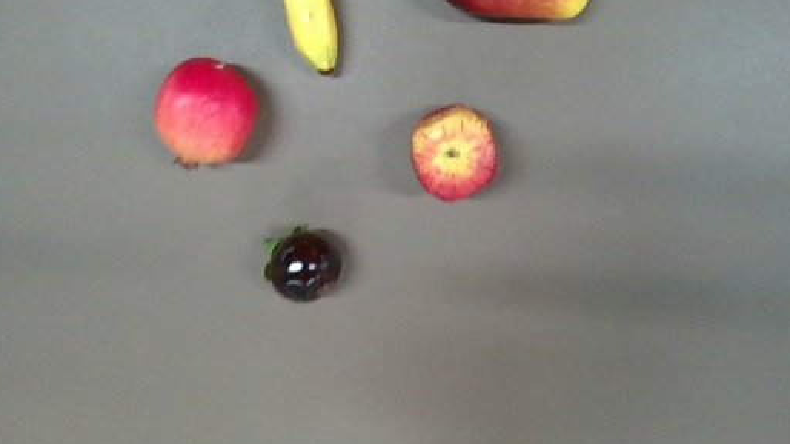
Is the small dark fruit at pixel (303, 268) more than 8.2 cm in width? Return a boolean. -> false
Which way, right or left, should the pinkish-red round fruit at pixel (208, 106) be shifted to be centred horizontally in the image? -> right
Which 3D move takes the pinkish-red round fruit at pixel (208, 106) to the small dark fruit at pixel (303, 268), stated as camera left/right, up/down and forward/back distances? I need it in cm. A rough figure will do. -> right 6, down 12, forward 5
